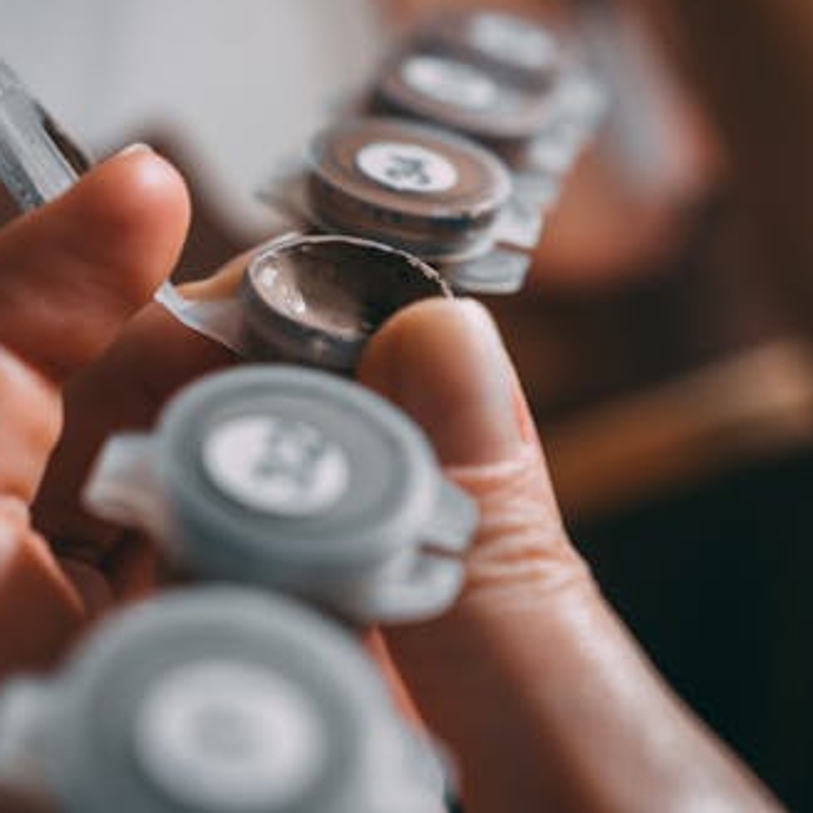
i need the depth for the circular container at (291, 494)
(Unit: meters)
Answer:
The circular container at (291, 494) sits about 0.214m away.
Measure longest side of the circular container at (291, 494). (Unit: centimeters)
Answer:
It's about 3.8cm long.
